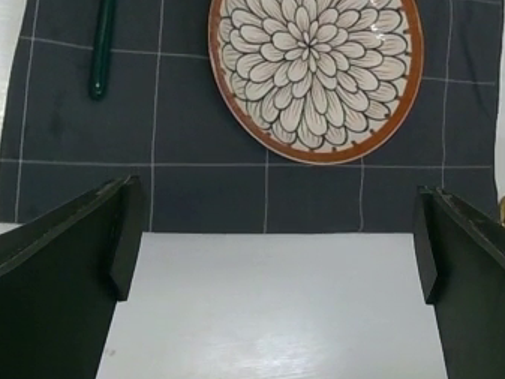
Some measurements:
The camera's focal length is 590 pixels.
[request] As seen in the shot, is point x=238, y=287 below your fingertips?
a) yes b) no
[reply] a
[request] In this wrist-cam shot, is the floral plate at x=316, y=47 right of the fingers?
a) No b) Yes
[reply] b
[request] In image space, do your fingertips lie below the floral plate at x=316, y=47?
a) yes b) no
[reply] a
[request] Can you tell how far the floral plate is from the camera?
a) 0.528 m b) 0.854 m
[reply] a
